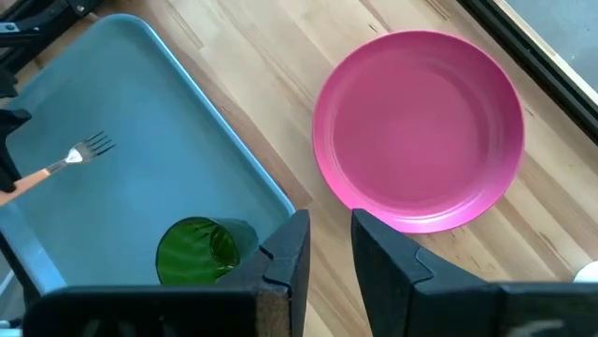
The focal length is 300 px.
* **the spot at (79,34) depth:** 18.6 in.
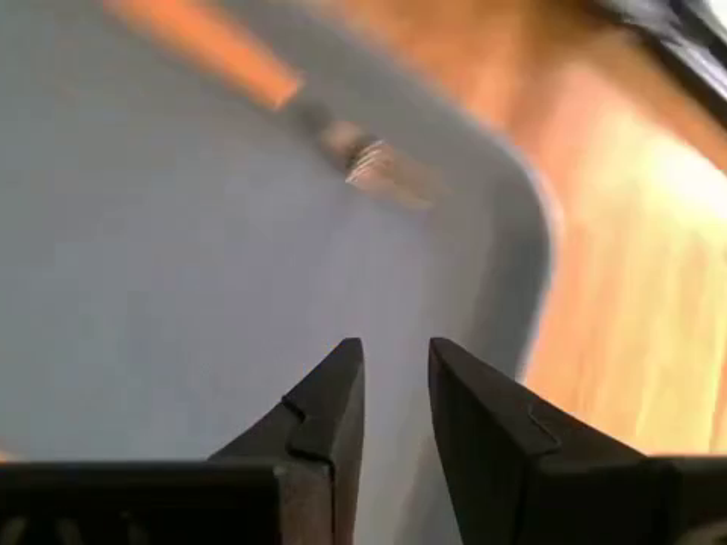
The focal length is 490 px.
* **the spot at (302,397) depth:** 2.9 in.
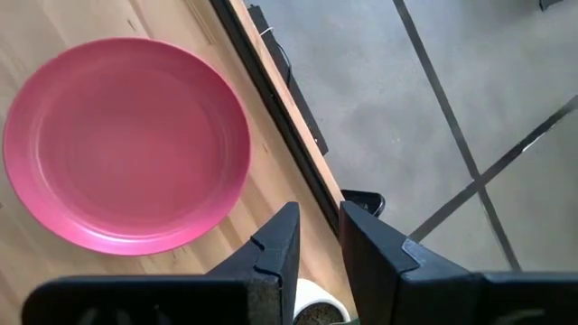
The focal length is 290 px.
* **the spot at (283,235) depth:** 3.0 in.
